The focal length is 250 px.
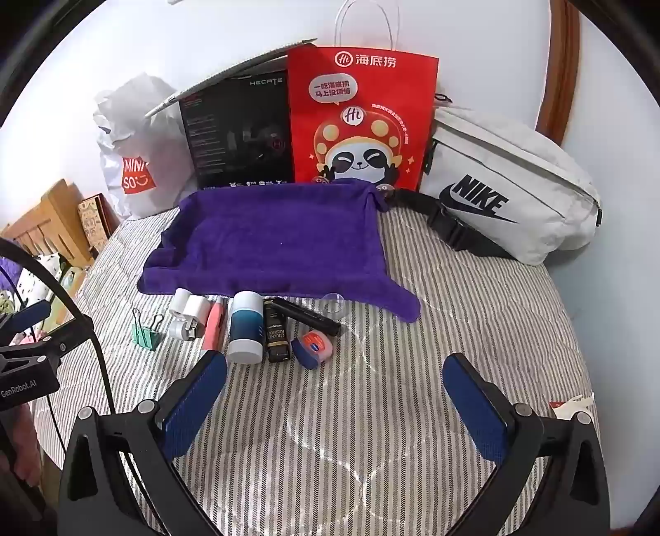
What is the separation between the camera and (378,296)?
11.36 inches

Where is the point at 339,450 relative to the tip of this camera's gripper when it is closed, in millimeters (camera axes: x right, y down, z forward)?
(3, 120, 66)

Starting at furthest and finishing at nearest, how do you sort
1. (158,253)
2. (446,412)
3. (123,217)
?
(123,217)
(158,253)
(446,412)

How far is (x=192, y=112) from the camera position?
32.9 cm

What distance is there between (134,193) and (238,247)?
28.3 cm

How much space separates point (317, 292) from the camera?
297 mm

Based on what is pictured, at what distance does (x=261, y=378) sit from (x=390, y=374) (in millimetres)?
134

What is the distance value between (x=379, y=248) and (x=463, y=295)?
132mm

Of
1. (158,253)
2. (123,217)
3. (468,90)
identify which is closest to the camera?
(158,253)

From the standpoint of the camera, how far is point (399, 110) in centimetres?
32.6

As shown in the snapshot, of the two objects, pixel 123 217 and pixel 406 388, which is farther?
pixel 123 217

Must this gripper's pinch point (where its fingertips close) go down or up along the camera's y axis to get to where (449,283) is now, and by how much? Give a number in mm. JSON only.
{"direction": "up", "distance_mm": 33}

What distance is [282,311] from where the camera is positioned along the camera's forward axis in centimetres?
27.6

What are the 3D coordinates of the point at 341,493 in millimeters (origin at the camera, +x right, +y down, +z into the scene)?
(6, 192, 168)

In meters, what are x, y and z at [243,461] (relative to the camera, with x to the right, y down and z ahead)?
(-0.086, 0.172, 0.183)

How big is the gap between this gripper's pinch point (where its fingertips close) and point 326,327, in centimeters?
14.0

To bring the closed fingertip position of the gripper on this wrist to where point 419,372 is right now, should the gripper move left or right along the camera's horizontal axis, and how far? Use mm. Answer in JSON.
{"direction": "right", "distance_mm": 89}

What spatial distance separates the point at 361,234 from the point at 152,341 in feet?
1.081

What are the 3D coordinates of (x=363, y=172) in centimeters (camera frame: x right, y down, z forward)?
(4.9, -18.8, 41.4)

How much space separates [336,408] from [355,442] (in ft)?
0.129

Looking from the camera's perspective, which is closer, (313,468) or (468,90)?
(313,468)

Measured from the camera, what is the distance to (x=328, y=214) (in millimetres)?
408

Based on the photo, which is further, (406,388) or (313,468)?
(406,388)

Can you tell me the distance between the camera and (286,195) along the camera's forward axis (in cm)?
41.8

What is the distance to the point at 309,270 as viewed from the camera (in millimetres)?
331

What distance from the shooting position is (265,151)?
15.92 inches

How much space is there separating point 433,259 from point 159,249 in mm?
415
